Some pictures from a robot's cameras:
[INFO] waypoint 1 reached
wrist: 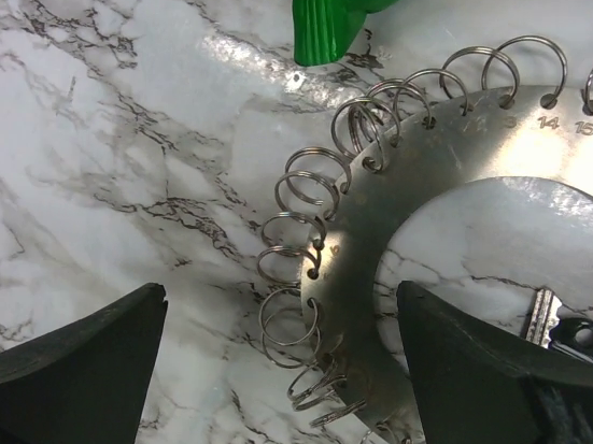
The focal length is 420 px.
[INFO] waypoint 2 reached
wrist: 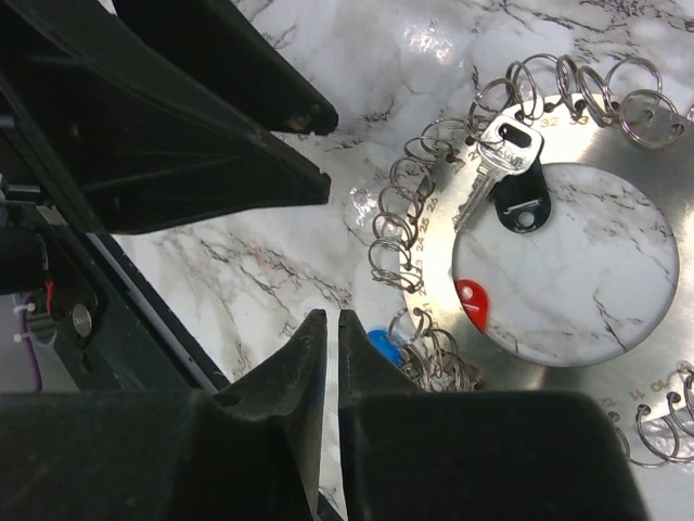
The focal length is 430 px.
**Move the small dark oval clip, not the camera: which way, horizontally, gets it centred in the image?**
left

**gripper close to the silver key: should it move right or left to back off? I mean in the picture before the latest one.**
left

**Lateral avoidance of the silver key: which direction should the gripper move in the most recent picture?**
left

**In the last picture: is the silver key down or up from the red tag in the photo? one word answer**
up

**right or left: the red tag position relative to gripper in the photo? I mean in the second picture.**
right

